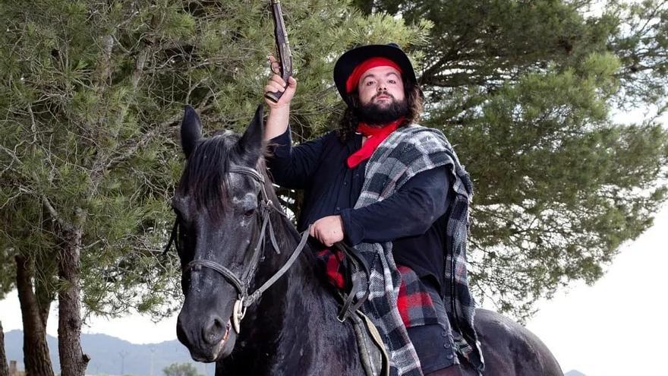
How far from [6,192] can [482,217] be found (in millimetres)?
6820

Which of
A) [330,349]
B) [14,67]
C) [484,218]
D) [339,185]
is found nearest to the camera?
[330,349]

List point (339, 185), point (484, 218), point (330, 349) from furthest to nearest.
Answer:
point (484, 218) → point (339, 185) → point (330, 349)

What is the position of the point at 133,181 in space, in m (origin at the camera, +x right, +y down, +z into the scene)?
(-2.00, -0.07, 7.21)

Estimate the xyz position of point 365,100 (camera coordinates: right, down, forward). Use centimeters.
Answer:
(14, -38, 314)

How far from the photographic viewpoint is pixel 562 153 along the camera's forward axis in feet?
31.7

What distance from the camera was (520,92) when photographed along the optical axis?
980 cm

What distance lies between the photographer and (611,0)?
12.1 meters

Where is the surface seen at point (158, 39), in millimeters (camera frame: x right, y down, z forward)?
(-1838, -1556, 7559)

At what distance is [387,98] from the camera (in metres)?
3.10

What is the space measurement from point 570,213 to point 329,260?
9.04 m

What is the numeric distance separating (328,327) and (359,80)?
4.05ft

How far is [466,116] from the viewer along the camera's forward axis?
10.8m

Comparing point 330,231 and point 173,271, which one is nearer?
point 330,231

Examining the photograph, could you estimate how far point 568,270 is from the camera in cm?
1134

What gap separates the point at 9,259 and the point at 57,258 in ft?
12.4

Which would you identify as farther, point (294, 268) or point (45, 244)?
point (45, 244)

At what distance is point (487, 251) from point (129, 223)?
6562 millimetres

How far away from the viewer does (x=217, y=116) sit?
785cm

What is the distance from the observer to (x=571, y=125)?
9625 millimetres

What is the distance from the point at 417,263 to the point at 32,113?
499cm

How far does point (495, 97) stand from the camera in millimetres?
10016

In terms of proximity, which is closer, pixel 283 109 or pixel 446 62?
pixel 283 109
